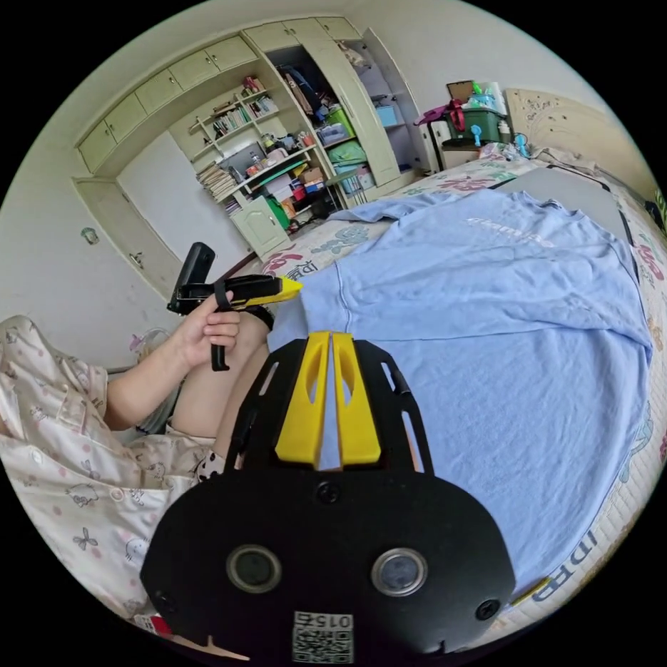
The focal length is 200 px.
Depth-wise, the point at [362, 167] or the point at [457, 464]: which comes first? point at [457, 464]
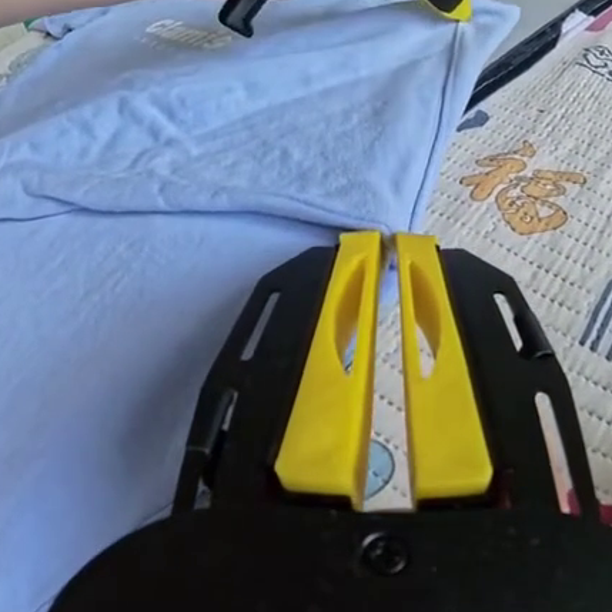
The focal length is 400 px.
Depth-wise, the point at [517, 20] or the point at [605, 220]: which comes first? point at [605, 220]
